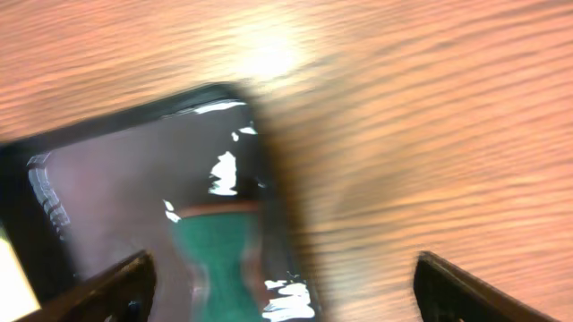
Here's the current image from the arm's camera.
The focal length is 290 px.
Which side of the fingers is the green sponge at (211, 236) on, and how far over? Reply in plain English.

From here, 5.7 centimeters left.

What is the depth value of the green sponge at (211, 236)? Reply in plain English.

Somewhere near 22.7 centimeters.

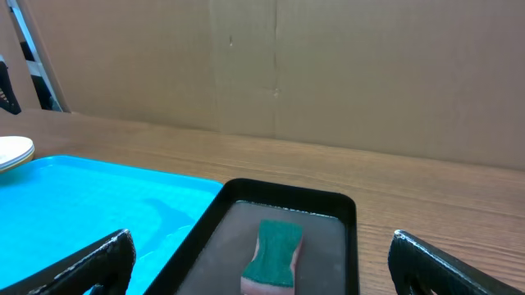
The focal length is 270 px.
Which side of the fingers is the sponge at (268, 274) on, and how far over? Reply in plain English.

From here, 0.8 centimeters right.

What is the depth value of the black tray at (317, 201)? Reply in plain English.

Somewhere near 38.2 centimeters.

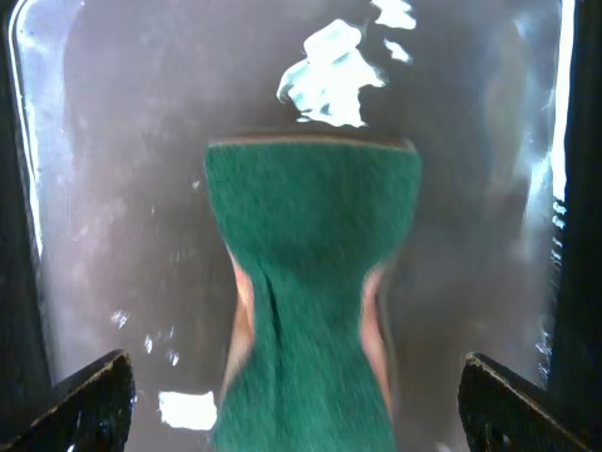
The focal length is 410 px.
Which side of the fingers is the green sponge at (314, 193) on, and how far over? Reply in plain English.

From here, 0.5 centimeters right.

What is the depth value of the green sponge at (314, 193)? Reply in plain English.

Somewhere near 9.7 centimeters.

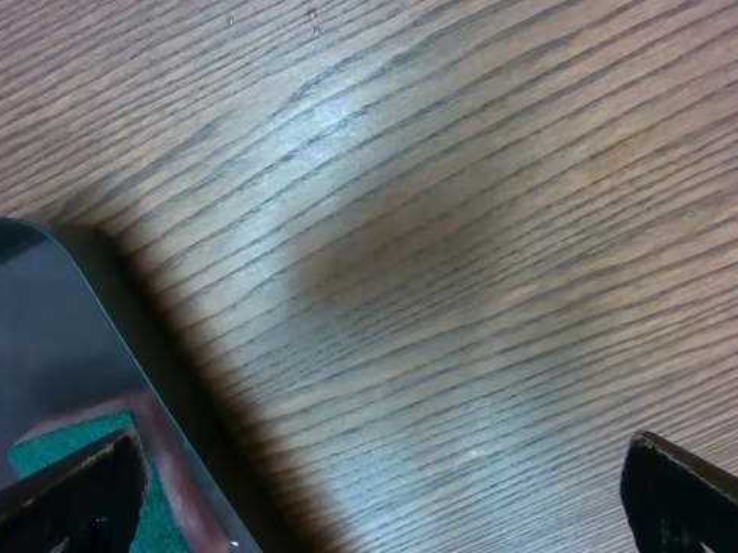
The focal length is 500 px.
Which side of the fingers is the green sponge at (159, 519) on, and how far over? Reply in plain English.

From here, 9.8 centimeters left.

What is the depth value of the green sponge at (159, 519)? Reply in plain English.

Somewhere near 21.8 centimeters.

